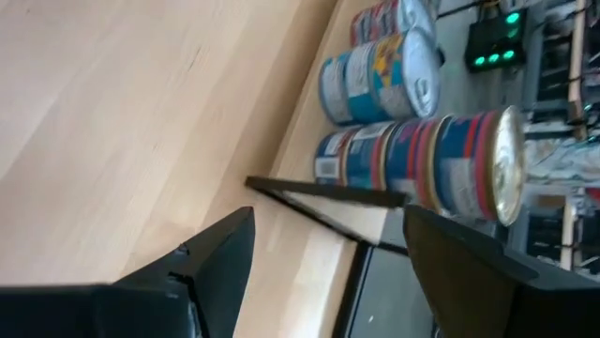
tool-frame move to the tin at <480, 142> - Right: 11.1 cm / up: 0.0 cm / forward: 10.3 cm
